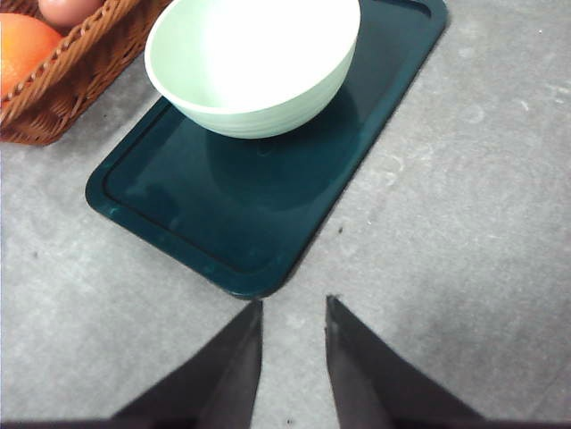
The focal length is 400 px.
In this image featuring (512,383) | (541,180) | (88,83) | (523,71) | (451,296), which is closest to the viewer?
(512,383)

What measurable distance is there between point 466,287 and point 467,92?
136 millimetres

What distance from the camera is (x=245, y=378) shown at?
0.09 meters

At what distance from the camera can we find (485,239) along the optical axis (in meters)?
0.23

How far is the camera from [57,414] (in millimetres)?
221

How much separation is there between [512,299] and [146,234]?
0.697ft

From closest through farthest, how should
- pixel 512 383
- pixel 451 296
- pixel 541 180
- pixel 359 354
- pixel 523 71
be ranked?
pixel 359 354, pixel 512 383, pixel 451 296, pixel 541 180, pixel 523 71

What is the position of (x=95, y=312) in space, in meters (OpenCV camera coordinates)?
(-0.120, 0.060, 0.245)

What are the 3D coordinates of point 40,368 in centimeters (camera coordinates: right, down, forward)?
(-14.7, 9.0, 23.5)

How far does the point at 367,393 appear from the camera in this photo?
0.252 feet

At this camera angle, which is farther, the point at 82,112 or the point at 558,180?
the point at 82,112

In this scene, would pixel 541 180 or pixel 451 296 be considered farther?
pixel 541 180

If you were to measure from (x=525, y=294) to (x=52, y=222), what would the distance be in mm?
298

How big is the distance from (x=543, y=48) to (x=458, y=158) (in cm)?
11.0

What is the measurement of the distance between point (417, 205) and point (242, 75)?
157 mm

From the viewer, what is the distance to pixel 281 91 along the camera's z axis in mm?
291

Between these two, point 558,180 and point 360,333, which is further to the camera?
point 558,180

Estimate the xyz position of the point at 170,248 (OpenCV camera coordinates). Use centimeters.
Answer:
(-7.5, 2.2, 24.6)

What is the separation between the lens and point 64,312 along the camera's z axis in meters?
0.25

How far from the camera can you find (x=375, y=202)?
0.813 feet

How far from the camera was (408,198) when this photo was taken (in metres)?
0.24

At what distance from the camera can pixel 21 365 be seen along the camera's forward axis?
9.34 inches
